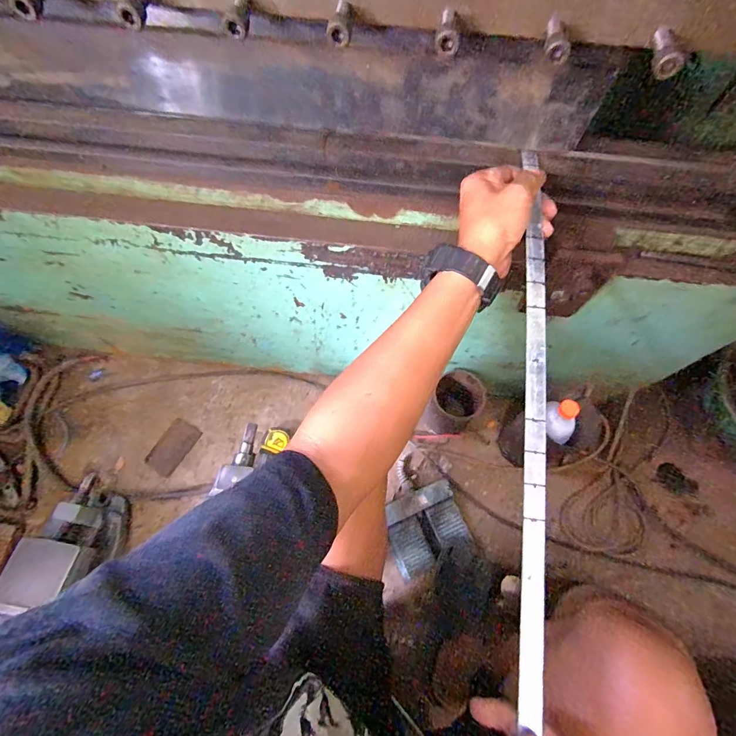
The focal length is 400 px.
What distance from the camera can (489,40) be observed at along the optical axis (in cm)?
33.1

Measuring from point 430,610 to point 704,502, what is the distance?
2.155ft

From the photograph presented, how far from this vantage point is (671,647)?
0.324 meters

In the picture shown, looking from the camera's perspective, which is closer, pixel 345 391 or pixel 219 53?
pixel 345 391

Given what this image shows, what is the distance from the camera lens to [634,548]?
2.697 ft

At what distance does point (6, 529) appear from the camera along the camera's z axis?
2.679ft

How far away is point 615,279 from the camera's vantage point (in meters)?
0.503

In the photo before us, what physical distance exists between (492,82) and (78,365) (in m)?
1.020

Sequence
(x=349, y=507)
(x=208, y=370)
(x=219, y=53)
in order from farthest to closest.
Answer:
(x=208, y=370)
(x=219, y=53)
(x=349, y=507)

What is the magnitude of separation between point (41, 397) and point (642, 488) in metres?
1.365

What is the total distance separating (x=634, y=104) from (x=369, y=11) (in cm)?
25.9

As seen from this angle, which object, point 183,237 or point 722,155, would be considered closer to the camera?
point 722,155

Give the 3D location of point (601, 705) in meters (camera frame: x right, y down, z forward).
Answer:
(0.183, 0.264, 0.311)

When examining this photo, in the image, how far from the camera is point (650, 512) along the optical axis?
33.68 inches

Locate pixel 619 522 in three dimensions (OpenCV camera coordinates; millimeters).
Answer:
(534, 328, 844)

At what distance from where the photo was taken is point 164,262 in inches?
22.93

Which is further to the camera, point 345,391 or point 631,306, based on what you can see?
point 631,306

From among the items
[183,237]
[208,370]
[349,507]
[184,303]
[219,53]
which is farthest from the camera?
[208,370]

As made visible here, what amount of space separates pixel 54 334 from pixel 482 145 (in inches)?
37.58

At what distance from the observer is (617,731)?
30.2 cm

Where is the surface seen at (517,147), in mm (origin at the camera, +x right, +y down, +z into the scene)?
(159, -234, 421)

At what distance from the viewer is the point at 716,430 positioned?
2.764 feet

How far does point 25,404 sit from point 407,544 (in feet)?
2.959
